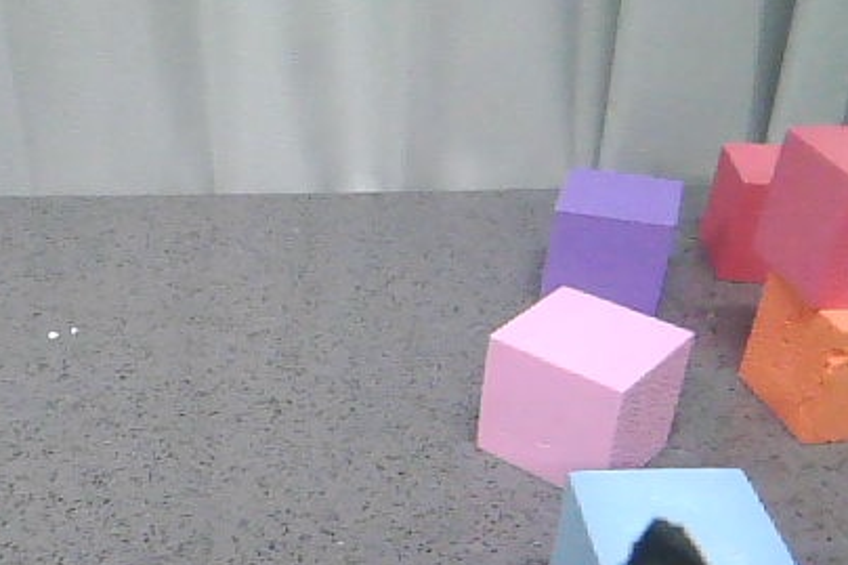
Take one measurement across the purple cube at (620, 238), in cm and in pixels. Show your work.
Actual size: about 6.0 cm
Endpoints: (552, 225), (672, 249)
Size in the image = sqrt((672 - 552)^2 + (249 - 225)^2) = 122 px
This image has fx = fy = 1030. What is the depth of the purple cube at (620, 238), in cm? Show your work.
Distance from the camera = focal length * actual size / size in the image = 1030 * 6.0 / 122 = 50.7 cm
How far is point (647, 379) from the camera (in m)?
0.413
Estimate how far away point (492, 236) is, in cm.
64.6
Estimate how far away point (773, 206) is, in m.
0.469
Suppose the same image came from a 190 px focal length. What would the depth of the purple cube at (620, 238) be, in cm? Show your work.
Distance from the camera = focal length * actual size / size in the image = 190 * 6.0 / 122 = 9.3 cm
